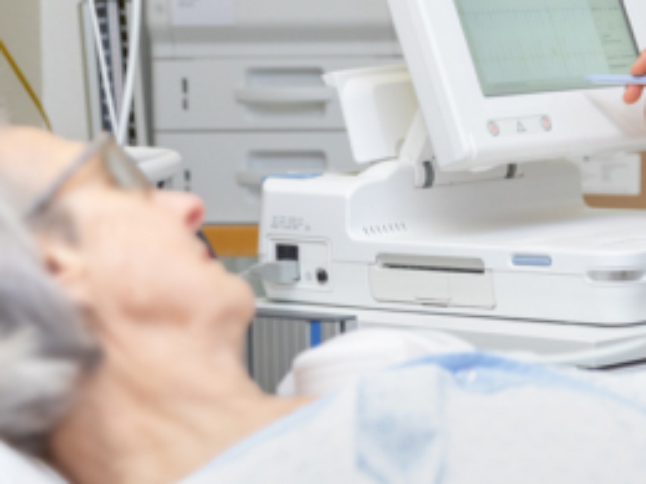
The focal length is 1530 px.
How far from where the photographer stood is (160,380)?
37.8 inches

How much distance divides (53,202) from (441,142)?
58 centimetres

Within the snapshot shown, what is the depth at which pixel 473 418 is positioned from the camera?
924mm

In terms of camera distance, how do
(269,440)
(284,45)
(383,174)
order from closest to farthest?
(269,440) < (383,174) < (284,45)

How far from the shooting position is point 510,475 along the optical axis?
88cm

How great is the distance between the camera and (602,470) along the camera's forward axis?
34.8 inches

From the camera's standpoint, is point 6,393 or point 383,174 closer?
point 6,393

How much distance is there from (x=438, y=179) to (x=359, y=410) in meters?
0.70

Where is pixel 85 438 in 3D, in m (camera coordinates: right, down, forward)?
(-0.14, 0.12, 0.96)

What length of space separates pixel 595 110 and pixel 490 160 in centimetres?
17

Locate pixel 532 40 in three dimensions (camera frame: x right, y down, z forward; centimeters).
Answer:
(22, -21, 157)

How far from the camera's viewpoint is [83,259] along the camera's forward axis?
953mm

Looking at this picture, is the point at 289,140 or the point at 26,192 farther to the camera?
the point at 289,140

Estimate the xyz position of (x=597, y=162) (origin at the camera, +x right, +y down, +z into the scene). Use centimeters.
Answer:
(41, -12, 229)

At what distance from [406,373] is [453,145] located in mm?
524

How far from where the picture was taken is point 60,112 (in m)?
2.78

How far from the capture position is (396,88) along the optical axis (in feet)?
5.27

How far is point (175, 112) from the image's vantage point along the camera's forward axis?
103 inches

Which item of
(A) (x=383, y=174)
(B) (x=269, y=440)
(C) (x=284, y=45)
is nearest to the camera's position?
(B) (x=269, y=440)

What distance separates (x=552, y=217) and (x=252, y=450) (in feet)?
2.70

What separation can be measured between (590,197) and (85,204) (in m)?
1.64

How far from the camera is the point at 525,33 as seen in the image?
157 cm

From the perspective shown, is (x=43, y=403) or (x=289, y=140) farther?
(x=289, y=140)
